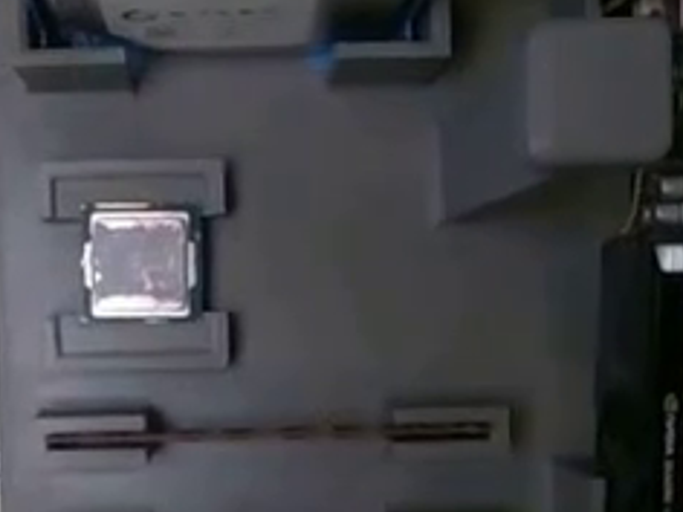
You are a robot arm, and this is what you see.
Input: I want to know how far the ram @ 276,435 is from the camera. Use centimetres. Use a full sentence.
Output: The camera is separated from the ram @ 276,435 by 36.2cm.
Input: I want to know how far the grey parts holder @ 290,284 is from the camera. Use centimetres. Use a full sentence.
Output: The camera is separated from the grey parts holder @ 290,284 by 36.2cm.
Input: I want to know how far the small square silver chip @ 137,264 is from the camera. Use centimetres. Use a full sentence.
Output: The camera is separated from the small square silver chip @ 137,264 by 35.0cm.
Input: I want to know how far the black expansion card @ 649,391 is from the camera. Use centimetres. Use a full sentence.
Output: The camera is separated from the black expansion card @ 649,391 by 30.0cm.
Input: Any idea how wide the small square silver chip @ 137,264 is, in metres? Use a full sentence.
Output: The small square silver chip @ 137,264 is roughly 0.036m across.
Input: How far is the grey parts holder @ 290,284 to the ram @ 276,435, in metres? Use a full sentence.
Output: Taking depth into account, the grey parts holder @ 290,284 and the ram @ 276,435 are 0.048m apart.
